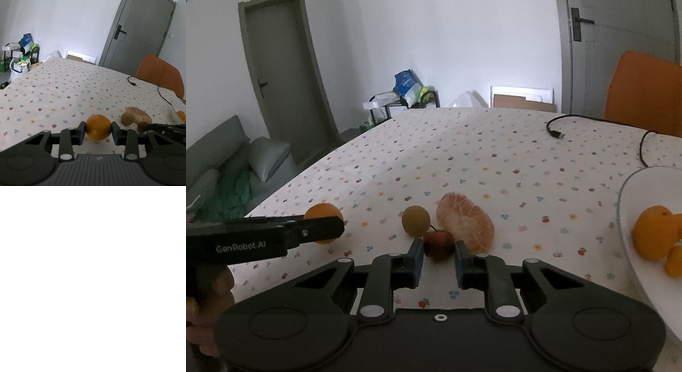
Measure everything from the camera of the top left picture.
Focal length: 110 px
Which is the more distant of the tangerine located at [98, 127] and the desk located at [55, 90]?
It's the desk.
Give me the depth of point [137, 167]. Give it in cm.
4.6 centimeters.
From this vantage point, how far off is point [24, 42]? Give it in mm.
It's about 1264 millimeters away.
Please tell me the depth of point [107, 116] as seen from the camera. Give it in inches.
That's 8.7 inches.
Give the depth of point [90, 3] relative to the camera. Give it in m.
Around 1.202 meters.
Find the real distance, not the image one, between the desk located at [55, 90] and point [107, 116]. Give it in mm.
My estimate is 129 millimeters.
